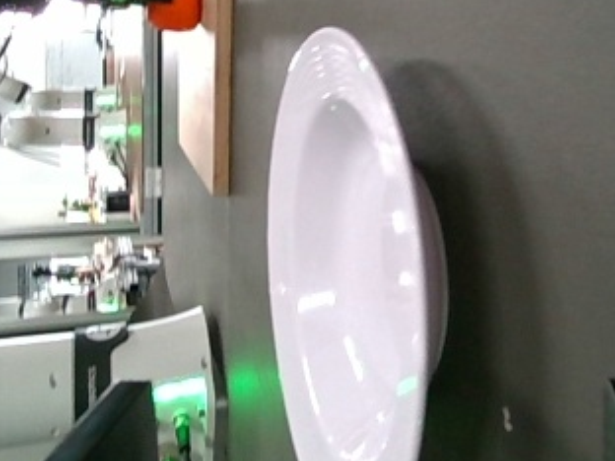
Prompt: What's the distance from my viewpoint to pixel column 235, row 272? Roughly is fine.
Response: 76 centimeters

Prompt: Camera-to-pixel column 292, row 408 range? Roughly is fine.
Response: 41 centimeters

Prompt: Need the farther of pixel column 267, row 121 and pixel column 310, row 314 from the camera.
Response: pixel column 267, row 121

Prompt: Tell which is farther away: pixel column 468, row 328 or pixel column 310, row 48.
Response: pixel column 310, row 48

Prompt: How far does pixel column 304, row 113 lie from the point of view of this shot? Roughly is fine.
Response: 38 centimeters

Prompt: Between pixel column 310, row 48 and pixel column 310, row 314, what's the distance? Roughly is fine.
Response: 14 centimeters

